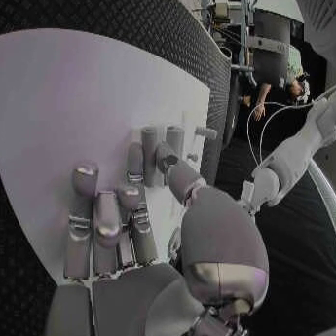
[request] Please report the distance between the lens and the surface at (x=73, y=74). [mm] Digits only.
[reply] 68
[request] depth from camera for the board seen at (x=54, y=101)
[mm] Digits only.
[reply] 62
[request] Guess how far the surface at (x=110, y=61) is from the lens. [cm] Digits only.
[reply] 9.0
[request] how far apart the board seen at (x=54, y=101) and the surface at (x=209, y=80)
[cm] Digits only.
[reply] 34.2
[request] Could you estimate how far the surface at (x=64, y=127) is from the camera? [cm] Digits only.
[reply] 7.1
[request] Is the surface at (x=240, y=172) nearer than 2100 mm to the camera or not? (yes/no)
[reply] yes
